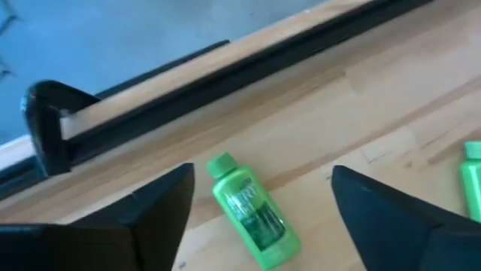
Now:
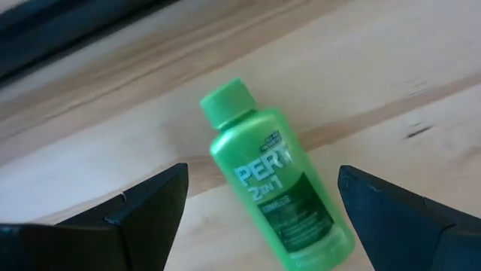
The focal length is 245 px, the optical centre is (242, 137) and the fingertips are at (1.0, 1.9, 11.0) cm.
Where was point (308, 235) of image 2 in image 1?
[271, 237]
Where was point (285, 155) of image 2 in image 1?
[254, 191]
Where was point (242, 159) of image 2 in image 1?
[230, 194]
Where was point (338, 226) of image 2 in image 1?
[288, 233]
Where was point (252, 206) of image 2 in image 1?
[237, 222]
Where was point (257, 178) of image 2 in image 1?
[239, 204]
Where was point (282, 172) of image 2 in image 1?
[253, 200]
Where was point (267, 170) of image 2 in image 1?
[244, 199]
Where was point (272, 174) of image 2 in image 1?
[247, 202]
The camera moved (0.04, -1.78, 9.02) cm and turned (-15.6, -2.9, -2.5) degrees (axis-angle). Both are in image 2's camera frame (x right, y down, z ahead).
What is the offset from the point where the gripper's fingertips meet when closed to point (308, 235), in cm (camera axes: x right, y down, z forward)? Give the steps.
Same point in image 1: (271, 237)
Lens distortion: small
Corrected for the turn = (271, 237) rotated by (15.6, 2.9, 2.5) degrees = (279, 167)
Parallax in y = 167 - 235 = -68 px
Pixels from centre = 167 - 137 = 30 px
Depth = (focal length * move down - pixels from centre * move ahead) / parallax = (245 * (-1.78) - 30 * 9.02) / (-68) = (-436.1 - 270.6) / (-68) = -706.7 / (-68) = 10.4 cm
Right of the camera = (x - centre x) * depth / focal length = (308 - 242) * 10.4 / 245 = 2.8 cm
Down from the camera = (y - centre y) * depth / focal length = (235 - 137) * 10.4 / 245 = 4.2 cm
From the fingertips = (right, down, depth) - fingertips = (2.8, 4.2, 10.4) - (1.0, 1.9, 11.0) = (1.8, 2.3, -0.6) cm
Is that point where the fingertips would close? no
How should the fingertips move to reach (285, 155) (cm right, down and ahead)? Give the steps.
Same point in image 1: (254, 191)
Lens distortion: small
Corrected for the turn = (254, 191) rotated by (15.6, 2.9, 2.5) degrees = (265, 124)
Parallax in y = 124 - 155 = -31 px
Pixels from centre = 124 - 137 = -13 px
Depth = (focal length * move down - pixels from centre * move ahead) / parallax = (245 * (-1.78) - (-13) * 9.02) / (-31) = (-436.1 - (-117.26)) / (-31) = -318.84 / (-31) = 10.3 cm
Right of the camera = (x - centre x) * depth / focal length = (285 - 242) * 10.3 / 245 = 1.8 cm
Down from the camera = (y - centre y) * depth / focal length = (155 - 137) * 10.3 / 245 = 0.8 cm
From the fingertips = (right, down, depth) - fingertips = (1.8, 0.8, 10.3) - (1.0, 1.9, 11.0) = (0.8, -1.1, -0.7) cm
Is that point where the fingertips would close? maybe
